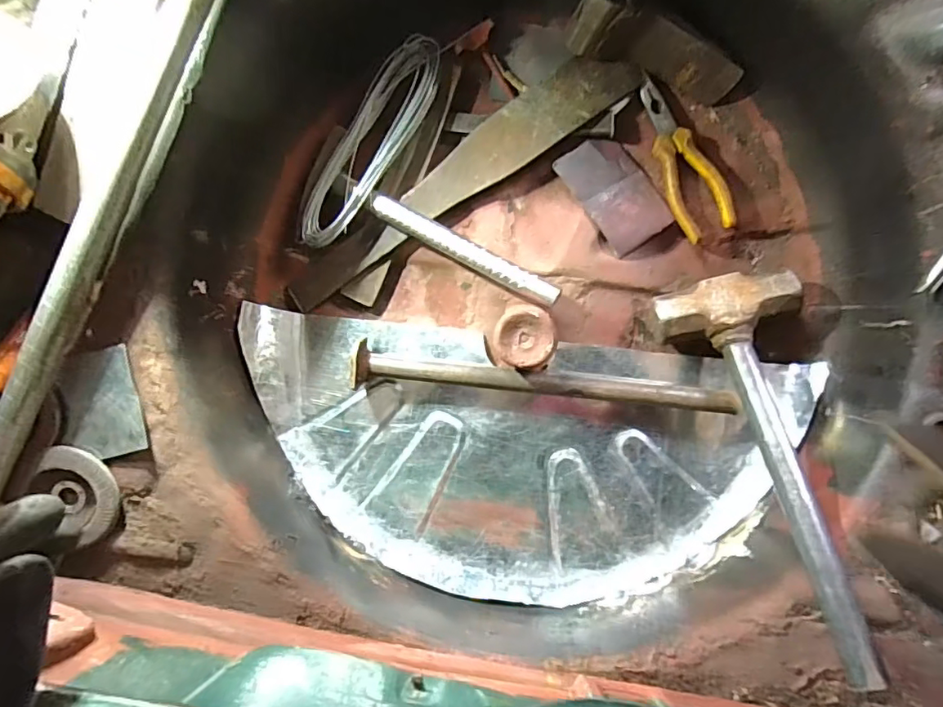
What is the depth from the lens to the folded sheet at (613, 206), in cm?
52.8
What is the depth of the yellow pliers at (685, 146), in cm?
51.7
